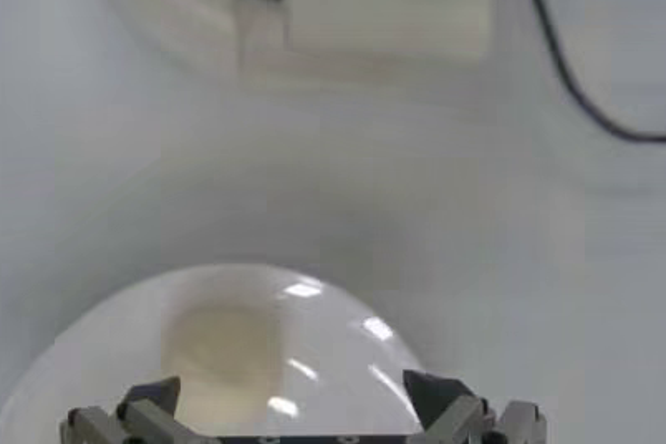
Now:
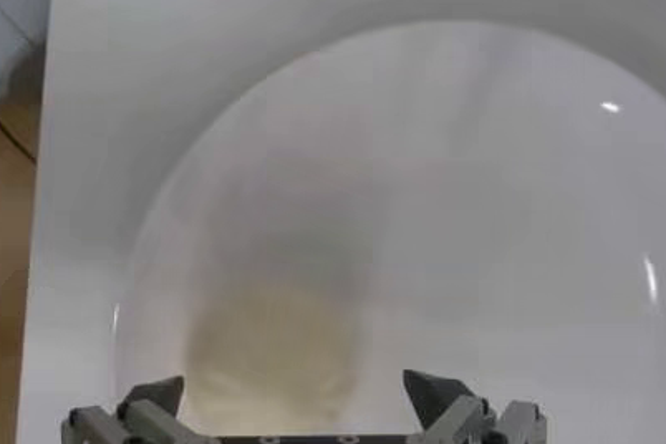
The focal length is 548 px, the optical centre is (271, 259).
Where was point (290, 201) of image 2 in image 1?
[116, 386]
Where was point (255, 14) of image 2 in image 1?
[88, 253]
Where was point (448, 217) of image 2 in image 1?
[232, 388]
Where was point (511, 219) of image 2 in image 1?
[277, 386]
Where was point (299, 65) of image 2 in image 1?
[114, 298]
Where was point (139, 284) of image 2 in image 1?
out of view
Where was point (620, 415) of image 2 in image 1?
out of view
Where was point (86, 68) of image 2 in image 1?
out of view
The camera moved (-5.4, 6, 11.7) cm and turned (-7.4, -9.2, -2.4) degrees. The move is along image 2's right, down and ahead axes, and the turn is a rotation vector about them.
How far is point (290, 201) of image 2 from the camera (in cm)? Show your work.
Match in image 1: (116, 386)
Lens distortion: small
With the camera's turn undone = (116, 386) rotated by (7.4, 9.2, 2.4) degrees = (206, 306)
Parallax in y = 306 - 201 = 105 px
Pixels from centre = 306 - 259 = 47 px
Depth = (focal length * move down - pixels from centre * move ahead) / parallax = (548 * 6 - 47 * 11.7) / 105 = (3288 - 549.9) / 105 = 2738.1 / 105 = 26.1 cm
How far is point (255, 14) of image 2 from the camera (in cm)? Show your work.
Match in image 1: (88, 253)
Lens distortion: small
With the camera's turn undone = (88, 253) rotated by (7.4, 9.2, 2.4) degrees = (182, 178)
Parallax in y = 178 - 14 = 164 px
Pixels from centre = 178 - 259 = -81 px
Depth = (focal length * move down - pixels from centre * move ahead) / parallax = (548 * 6 - (-81) * 11.7) / 164 = (3288 - (-947.7)) / 164 = 4235.7 / 164 = 25.8 cm
